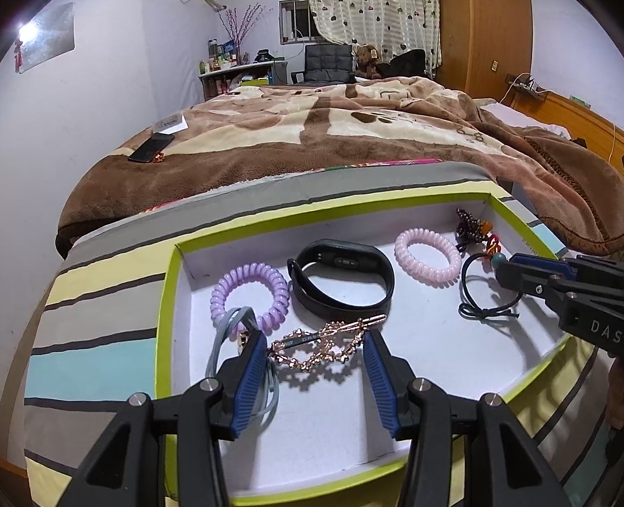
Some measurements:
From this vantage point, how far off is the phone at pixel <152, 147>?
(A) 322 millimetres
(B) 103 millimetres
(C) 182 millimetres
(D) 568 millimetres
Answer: D
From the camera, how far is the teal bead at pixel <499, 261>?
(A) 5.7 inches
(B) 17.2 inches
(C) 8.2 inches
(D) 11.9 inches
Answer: A
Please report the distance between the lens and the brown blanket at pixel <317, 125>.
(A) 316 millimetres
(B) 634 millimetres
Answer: B
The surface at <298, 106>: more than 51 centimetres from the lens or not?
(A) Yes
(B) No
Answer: A
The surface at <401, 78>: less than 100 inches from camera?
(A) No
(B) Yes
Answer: B
